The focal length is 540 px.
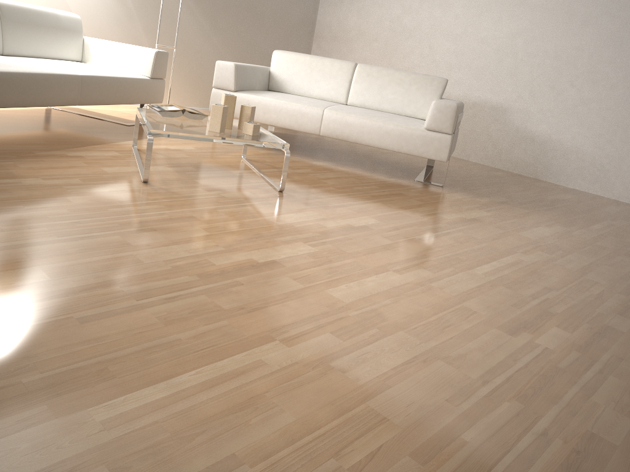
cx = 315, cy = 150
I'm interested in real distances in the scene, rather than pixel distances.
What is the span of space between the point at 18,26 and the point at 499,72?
13.1 feet

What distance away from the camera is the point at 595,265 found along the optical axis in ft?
7.96

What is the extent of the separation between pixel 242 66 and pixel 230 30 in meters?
1.89

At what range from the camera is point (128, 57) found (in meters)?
3.89

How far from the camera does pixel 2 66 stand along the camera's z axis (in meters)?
2.76

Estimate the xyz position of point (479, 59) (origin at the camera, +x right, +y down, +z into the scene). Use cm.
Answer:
(160, -88, 523)

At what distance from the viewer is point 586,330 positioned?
1691 millimetres

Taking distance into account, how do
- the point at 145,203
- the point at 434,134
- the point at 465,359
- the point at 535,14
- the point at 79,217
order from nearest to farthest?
the point at 465,359 < the point at 79,217 < the point at 145,203 < the point at 434,134 < the point at 535,14

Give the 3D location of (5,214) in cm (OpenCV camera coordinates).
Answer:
(-105, 22, 182)

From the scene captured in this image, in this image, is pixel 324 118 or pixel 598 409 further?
pixel 324 118

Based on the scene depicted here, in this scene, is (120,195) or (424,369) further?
(120,195)

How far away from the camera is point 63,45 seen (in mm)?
3811

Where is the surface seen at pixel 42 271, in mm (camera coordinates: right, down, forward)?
(-738, 330, 1461)

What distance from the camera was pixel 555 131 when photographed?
4.76 m

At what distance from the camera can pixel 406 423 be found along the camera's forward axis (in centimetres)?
108

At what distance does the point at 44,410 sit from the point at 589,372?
51.1 inches

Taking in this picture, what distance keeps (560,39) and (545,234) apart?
8.31 feet

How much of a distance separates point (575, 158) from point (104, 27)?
427cm

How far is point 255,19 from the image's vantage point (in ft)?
19.6

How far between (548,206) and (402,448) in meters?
2.98

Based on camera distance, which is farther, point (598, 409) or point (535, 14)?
point (535, 14)

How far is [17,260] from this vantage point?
1.50m

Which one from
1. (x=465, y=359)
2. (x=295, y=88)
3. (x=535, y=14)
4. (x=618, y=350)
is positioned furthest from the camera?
(x=535, y=14)
